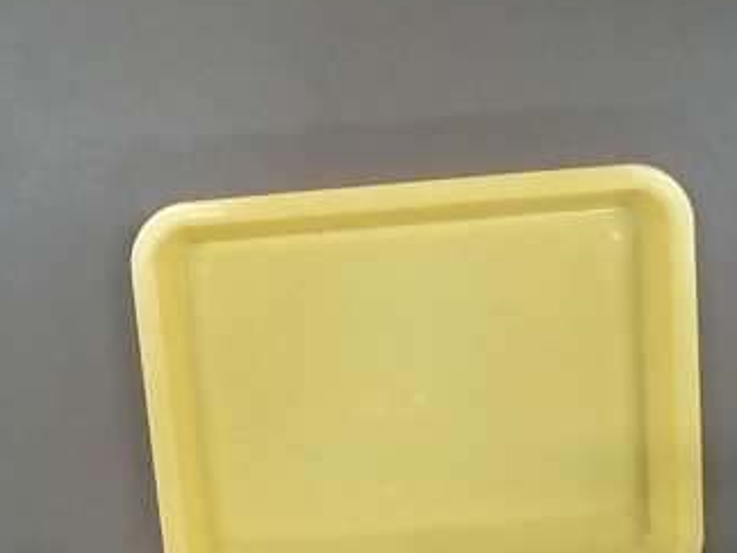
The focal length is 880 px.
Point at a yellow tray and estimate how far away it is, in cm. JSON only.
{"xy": [421, 397], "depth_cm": 55.7}
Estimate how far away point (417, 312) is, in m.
0.550
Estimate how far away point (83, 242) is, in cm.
54.8
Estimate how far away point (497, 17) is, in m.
0.525
